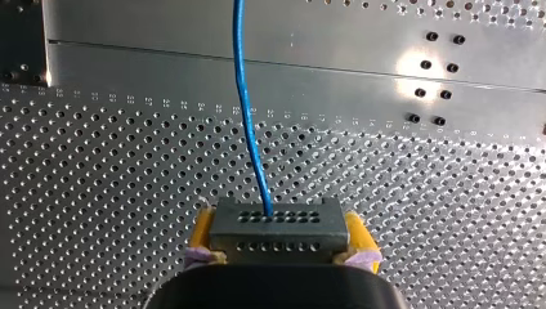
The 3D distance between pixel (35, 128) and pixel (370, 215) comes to 16 in.
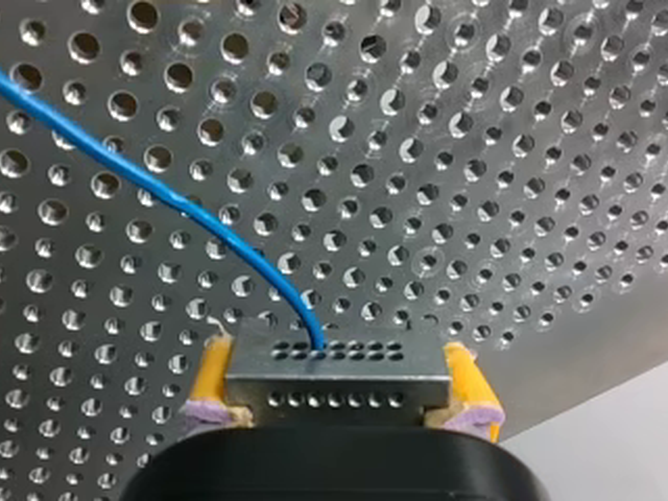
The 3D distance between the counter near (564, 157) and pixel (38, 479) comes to 10 in.
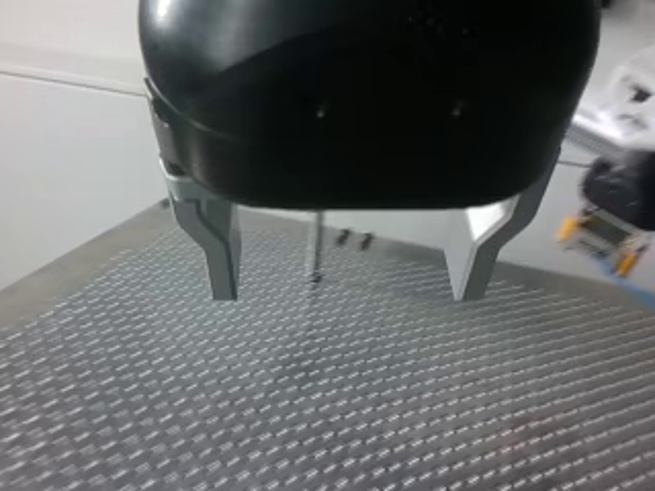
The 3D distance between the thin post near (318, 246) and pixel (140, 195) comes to 35 in.
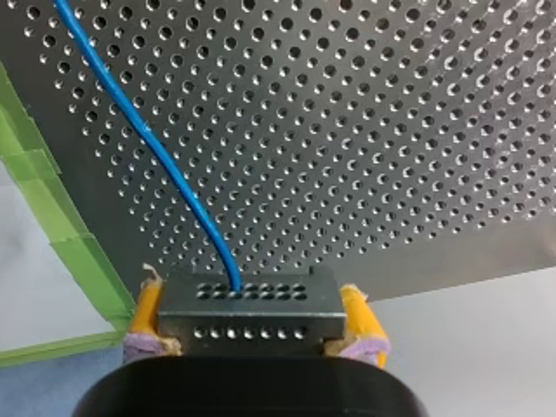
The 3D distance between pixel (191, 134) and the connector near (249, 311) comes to 12 in.
